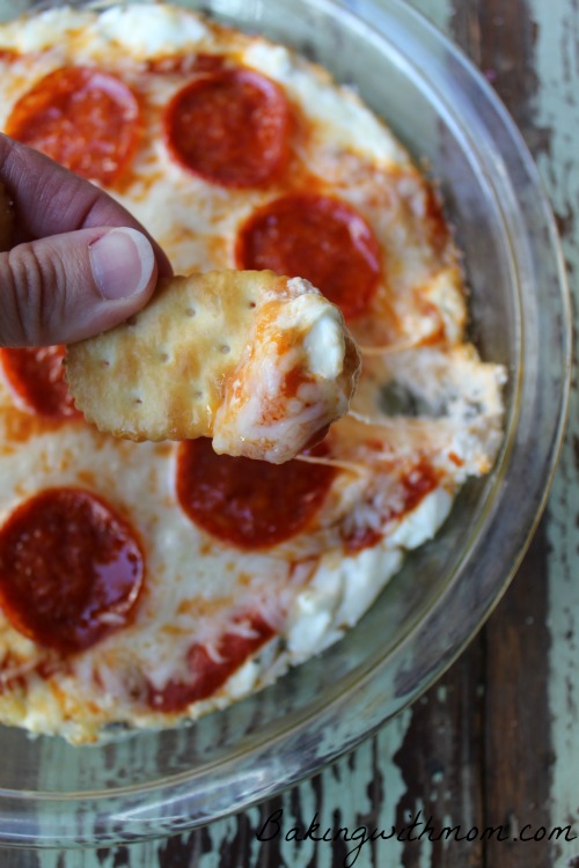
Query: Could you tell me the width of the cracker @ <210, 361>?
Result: About 36 millimetres
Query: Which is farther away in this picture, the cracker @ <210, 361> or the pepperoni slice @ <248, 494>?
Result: The pepperoni slice
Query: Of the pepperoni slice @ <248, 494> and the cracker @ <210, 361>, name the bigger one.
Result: The cracker
